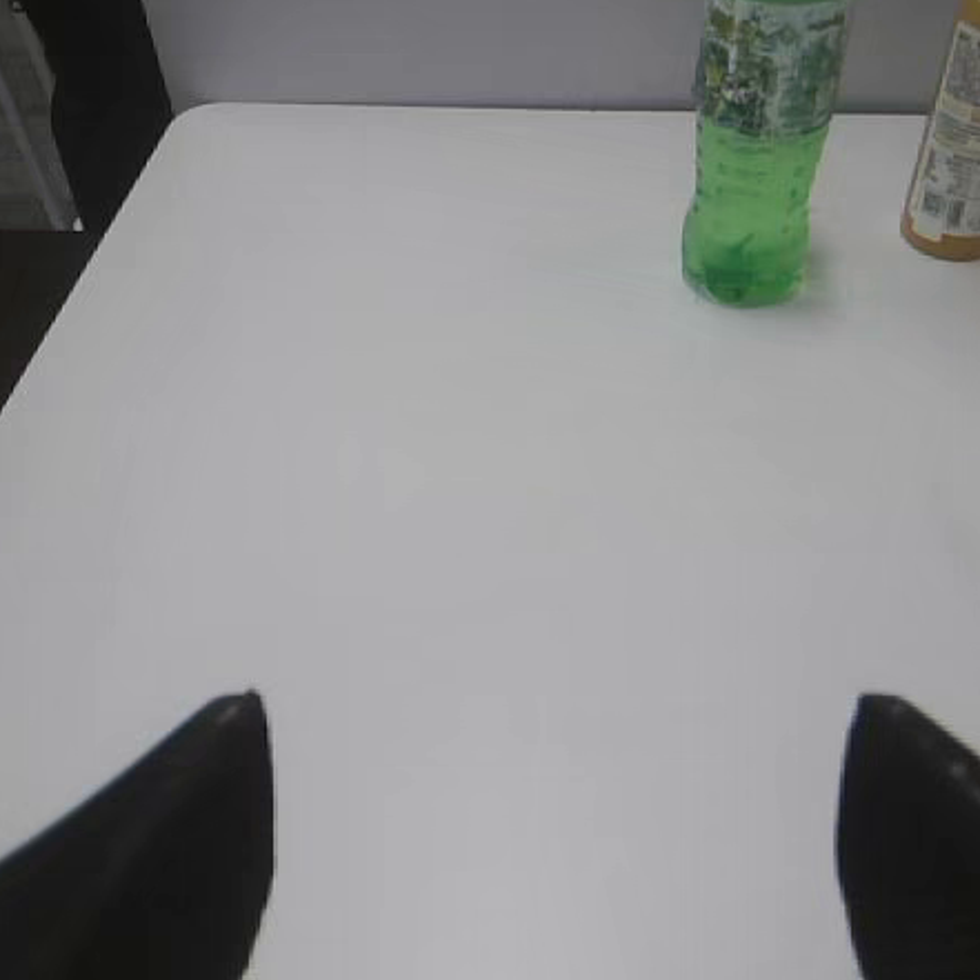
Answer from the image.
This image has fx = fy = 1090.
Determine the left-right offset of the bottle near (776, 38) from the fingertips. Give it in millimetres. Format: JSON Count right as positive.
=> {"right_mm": 96}
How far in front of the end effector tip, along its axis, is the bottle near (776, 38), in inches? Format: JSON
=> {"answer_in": 15.5}
